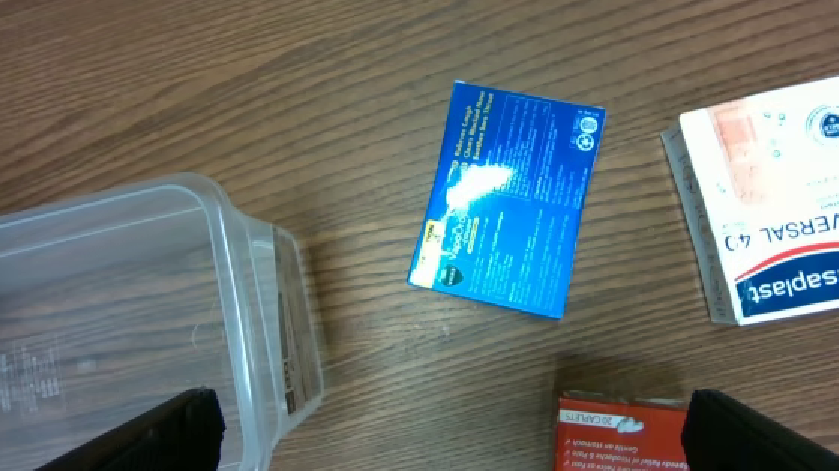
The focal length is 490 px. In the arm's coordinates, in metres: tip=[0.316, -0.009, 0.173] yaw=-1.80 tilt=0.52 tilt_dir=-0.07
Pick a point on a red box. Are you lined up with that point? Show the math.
Red box: at (622, 470)
Where the gripper would land: (477, 327)
Offset right in the picture ≈ 0.070 m
Offset up in the picture ≈ -0.063 m
Picture right, in the arm's axes = (cos(yaw), sin(yaw)) = (cos(-1.80), sin(-1.80)) = (-0.227, -0.974)
Picture up, in the arm's axes = (-sin(yaw), cos(yaw)) = (0.974, -0.227)
Move = offset right * picture right + offset up * picture up = 0.070 * (-0.227, -0.974) + (-0.063) * (0.974, -0.227) = (-0.077, -0.054) m
Goal = tip + move = (0.316, -0.009) + (-0.077, -0.054) = (0.239, -0.063) m
Length of the move = sqrt((-0.077)^2 + (-0.054)^2) = 0.094 m
Lined up (within 0.02 m)? 0.094 >= 0.02, so no
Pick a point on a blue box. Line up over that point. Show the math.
Blue box: at (521, 140)
Where the gripper would land: (477, 327)
Offset right in the picture ≈ 0.025 m
Offset up in the picture ≈ 0.099 m
Picture right, in the arm's axes = (cos(yaw), sin(yaw)) = (cos(-1.80), sin(-1.80)) = (-0.227, -0.974)
Picture up, in the arm's axes = (-sin(yaw), cos(yaw)) = (0.974, -0.227)
Move = offset right * picture right + offset up * picture up = 0.025 * (-0.227, -0.974) + 0.099 * (0.974, -0.227) = (0.091, -0.047) m
Goal = tip + move = (0.316, -0.009) + (0.091, -0.047) = (0.407, -0.056) m
Length of the move = sqrt(0.091^2 + (-0.047)^2) = 0.102 m
Lined up before the move (within 0.02 m)? 0.102 >= 0.02, so no
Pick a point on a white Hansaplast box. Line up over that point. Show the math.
White Hansaplast box: at (799, 248)
Where the gripper would land: (477, 327)
Offset right in the picture ≈ 0.153 m
Offset up in the picture ≈ 0.042 m
Picture right, in the arm's axes = (cos(yaw), sin(yaw)) = (cos(-1.80), sin(-1.80)) = (-0.227, -0.974)
Picture up, in the arm's axes = (-sin(yaw), cos(yaw)) = (0.974, -0.227)
Move = offset right * picture right + offset up * picture up = 0.153 * (-0.227, -0.974) + 0.042 * (0.974, -0.227) = (0.006, -0.159) m
Goal = tip + move = (0.316, -0.009) + (0.006, -0.159) = (0.322, -0.168) m
Length of the move = sqrt(0.006^2 + (-0.159)^2) = 0.159 m
Lined up before the move (within 0.02 m)? 0.159 >= 0.02, so no
